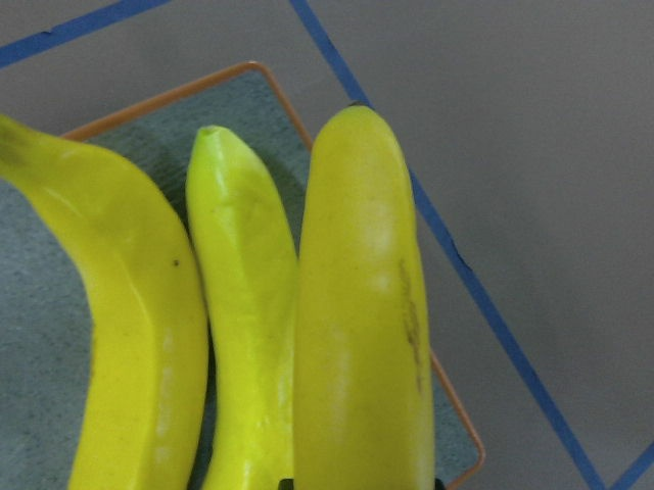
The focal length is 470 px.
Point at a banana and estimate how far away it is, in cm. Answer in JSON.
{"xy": [362, 402], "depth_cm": 12.1}
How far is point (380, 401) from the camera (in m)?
0.122
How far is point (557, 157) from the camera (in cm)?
32.8
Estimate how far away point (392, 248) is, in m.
0.138
